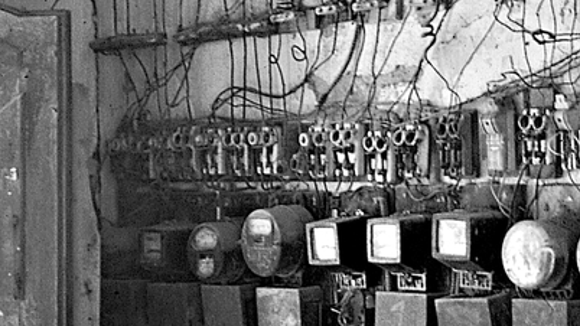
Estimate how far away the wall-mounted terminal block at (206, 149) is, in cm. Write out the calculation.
Edge pixels: (207, 124), (209, 180)
Actual size ≈ 15.7 cm
Apparent size = √((209 - 207)² + (180 - 124)²) = 56 px
Focal length ≈ 1350 px
Depth = focal length · actual size / apparent size = 1350 · 15.7 / 56 = 378.5 cm
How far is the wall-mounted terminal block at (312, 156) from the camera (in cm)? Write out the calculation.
Edge pixels: (314, 122), (312, 182)
Actual size ≈ 15.8 cm
Apparent size = √((314 - 312)² + (182 - 122)²) = 60 px
Depth = focal length · actual size / apparent size = 1350 · 15.8 / 60 = 355.5 cm
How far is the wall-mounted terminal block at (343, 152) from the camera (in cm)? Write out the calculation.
Edge pixels: (346, 121), (345, 182)
Actual size ≈ 15.8 cm
Apparent size = √((346 - 345)² + (182 - 121)²) = 61 px
Depth = focal length · actual size / apparent size = 1350 · 15.8 / 61 = 349.7 cm
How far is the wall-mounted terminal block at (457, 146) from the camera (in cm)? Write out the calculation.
Edge pixels: (454, 109), (457, 183)
Actual size ≈ 18.0 cm
Apparent size = √((457 - 454)² + (183 - 109)²) = 74 px
Depth = focal length · actual size / apparent size = 1350 · 18.0 / 74 = 328.4 cm
